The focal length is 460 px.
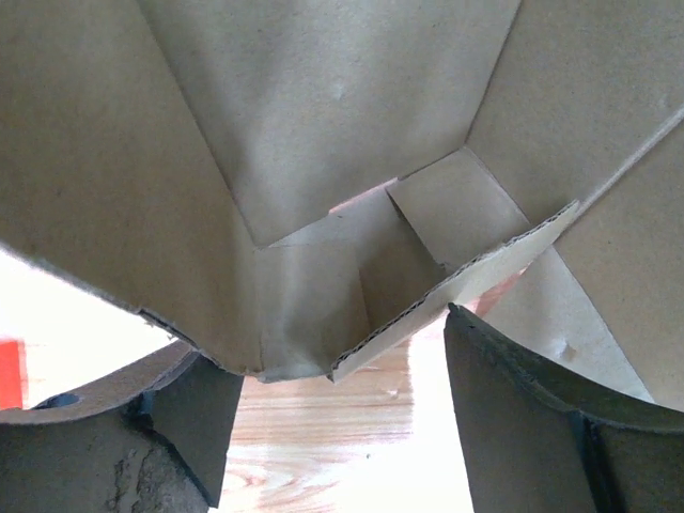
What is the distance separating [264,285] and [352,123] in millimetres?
67

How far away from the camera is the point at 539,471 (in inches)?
3.06

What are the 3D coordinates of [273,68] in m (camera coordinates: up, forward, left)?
(0.038, 0.094, 0.014)

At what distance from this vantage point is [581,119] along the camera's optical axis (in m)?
0.116

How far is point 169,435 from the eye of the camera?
85mm

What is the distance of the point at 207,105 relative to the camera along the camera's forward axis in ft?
0.311

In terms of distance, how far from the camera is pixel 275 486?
0.165 meters

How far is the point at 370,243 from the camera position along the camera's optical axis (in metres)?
0.167

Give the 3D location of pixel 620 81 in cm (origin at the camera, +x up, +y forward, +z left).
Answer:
(3.9, 10.1, -6.2)

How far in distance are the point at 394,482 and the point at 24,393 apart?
13.4 centimetres

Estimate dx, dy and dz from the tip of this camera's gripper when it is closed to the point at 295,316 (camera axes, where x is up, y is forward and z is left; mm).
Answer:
(-3, 16, 18)

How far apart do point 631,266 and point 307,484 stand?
0.130 metres

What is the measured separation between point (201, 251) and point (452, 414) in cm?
12.3

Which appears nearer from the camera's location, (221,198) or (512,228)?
(221,198)

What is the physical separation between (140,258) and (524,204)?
0.128 m

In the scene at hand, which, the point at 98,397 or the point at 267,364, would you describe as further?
the point at 267,364

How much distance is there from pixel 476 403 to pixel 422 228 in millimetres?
68

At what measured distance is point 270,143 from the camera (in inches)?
4.53

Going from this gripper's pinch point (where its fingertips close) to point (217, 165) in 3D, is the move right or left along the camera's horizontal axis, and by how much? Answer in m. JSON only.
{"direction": "left", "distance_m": 0.032}

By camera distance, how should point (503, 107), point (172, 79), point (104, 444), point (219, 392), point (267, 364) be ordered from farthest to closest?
point (267, 364)
point (503, 107)
point (219, 392)
point (172, 79)
point (104, 444)

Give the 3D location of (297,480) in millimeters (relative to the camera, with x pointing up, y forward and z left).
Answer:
(-81, 167, 16)

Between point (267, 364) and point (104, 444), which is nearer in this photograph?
point (104, 444)

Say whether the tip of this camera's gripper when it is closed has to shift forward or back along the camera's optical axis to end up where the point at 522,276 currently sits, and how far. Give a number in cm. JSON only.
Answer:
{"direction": "forward", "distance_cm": 2.3}

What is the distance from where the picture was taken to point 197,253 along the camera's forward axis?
9.6 cm

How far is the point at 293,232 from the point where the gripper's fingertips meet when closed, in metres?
0.037

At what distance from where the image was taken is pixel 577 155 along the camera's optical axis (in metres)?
0.124

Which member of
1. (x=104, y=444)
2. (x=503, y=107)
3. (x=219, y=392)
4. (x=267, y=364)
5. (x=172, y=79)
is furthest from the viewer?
(x=267, y=364)
